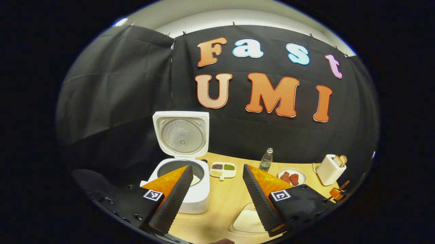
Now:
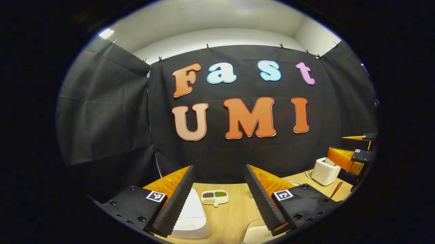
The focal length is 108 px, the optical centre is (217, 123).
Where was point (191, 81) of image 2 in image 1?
[217, 53]
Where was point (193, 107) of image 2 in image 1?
[217, 76]
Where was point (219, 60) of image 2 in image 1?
[246, 36]
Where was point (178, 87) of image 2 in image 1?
[203, 57]
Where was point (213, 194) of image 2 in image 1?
[222, 166]
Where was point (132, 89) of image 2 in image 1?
[155, 59]
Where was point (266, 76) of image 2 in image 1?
[294, 58]
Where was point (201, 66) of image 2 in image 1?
[227, 40]
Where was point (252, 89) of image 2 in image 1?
[278, 68]
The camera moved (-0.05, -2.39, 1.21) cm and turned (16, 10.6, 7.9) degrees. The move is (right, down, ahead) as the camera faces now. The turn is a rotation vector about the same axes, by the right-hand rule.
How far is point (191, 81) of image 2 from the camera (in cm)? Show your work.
In image 1: (217, 53)
Lens distortion: too large to triangulate
Depth ≈ 85.7 cm
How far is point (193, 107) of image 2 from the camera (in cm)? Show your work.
In image 1: (217, 76)
Lens distortion: too large to triangulate
Depth ≈ 82.6 cm
